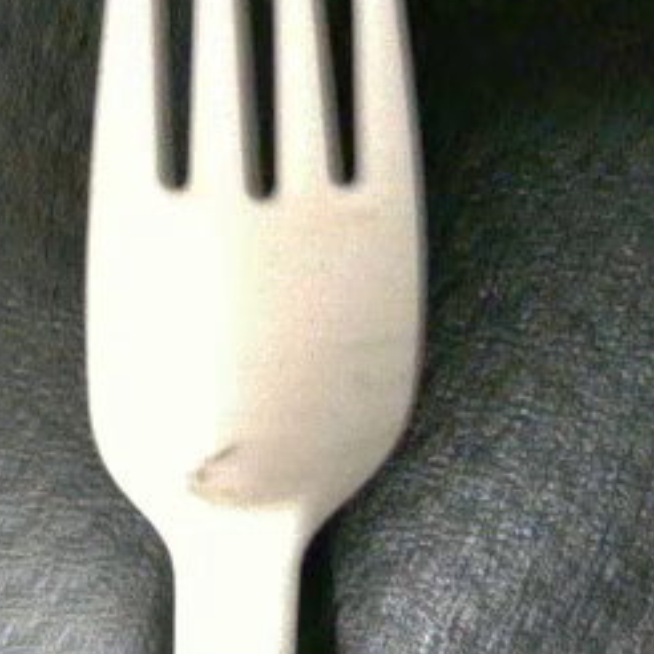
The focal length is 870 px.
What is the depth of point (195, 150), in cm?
6.8
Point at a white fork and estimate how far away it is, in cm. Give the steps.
Location: (253, 293)
Edges: (91, 412), (405, 420)
Apparent size = √((405 − 91)² + (420 − 412)²) = 314 px
True size ≈ 2.8 cm
Distance from the camera = focal length × true size ÷ apparent size = 870 × 2.8 ÷ 314 = 7.8 cm
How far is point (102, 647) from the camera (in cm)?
9.6
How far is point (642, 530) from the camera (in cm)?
8.3
